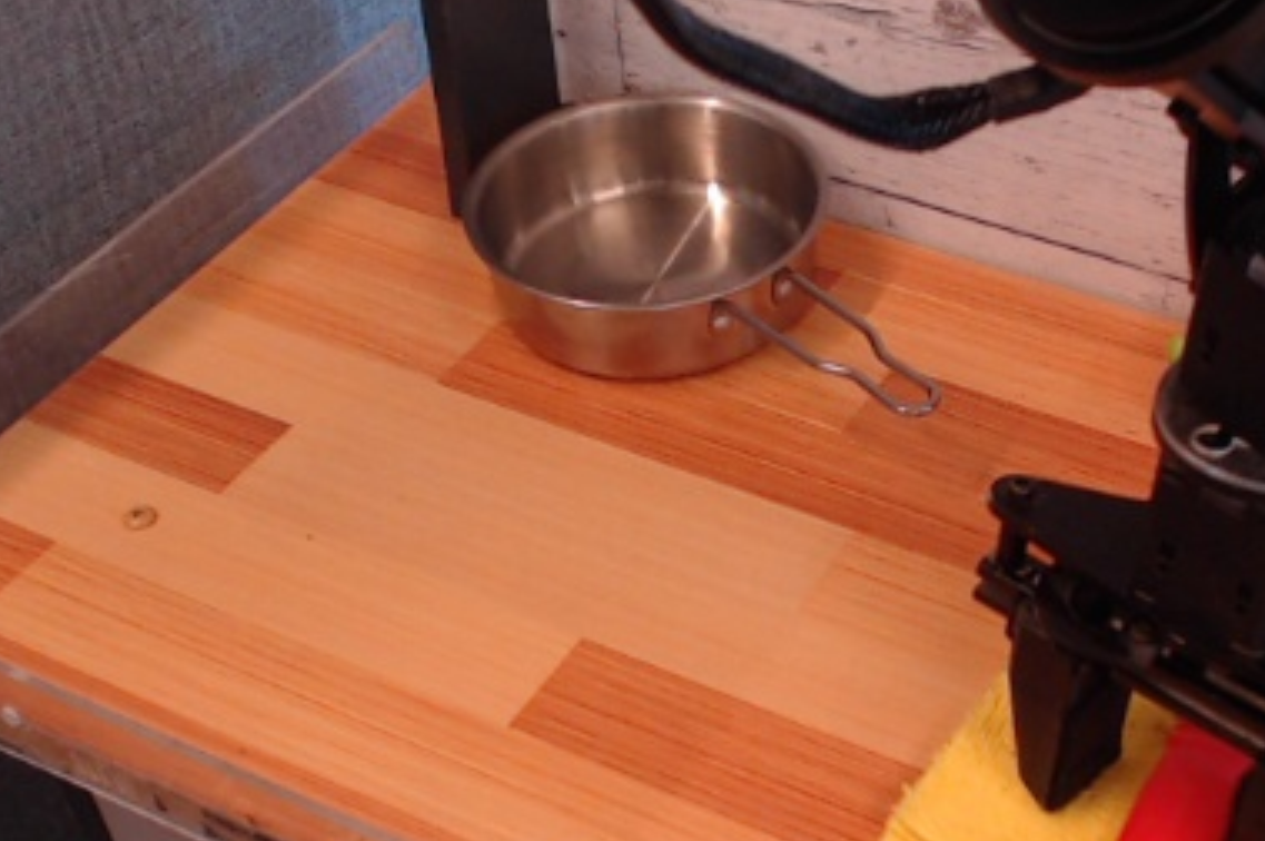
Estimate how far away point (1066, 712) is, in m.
0.41
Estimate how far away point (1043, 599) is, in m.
0.40
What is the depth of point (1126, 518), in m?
0.40
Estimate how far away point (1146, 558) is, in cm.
37.0
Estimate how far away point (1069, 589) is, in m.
0.40
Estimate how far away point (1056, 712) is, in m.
0.40
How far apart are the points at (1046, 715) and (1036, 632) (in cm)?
2.0
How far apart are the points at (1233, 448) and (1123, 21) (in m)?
0.12
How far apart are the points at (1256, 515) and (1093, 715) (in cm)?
8.5
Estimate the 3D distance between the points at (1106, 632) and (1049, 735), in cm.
2.6
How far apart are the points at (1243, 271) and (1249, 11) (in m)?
0.10
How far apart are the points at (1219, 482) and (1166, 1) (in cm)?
11.9
